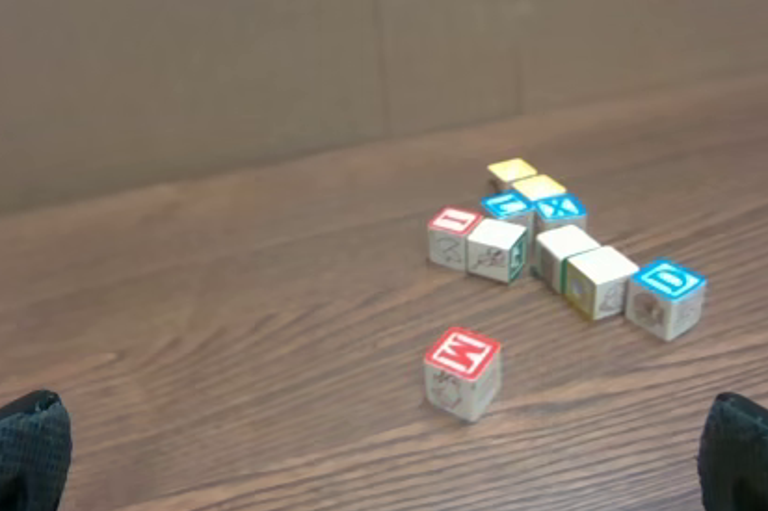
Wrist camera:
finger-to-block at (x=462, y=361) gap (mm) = 216
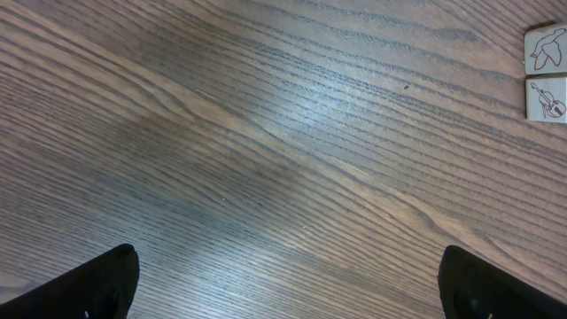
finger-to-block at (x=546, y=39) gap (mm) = 224
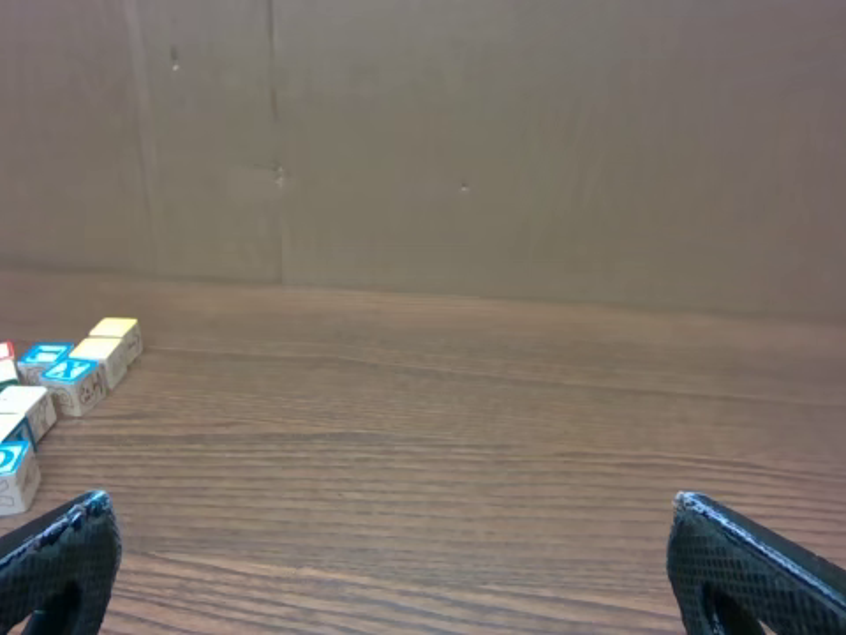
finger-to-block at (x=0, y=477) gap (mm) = 316
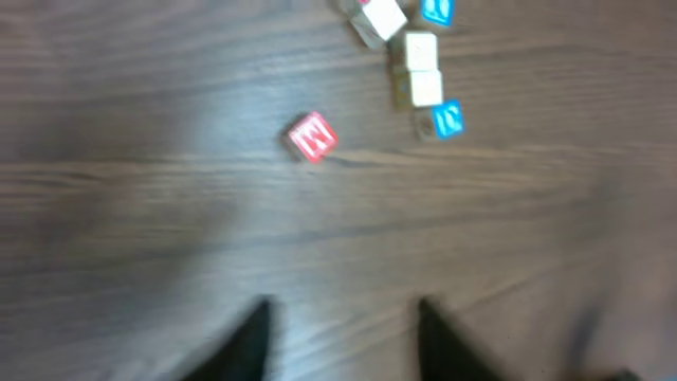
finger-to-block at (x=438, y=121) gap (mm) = 253
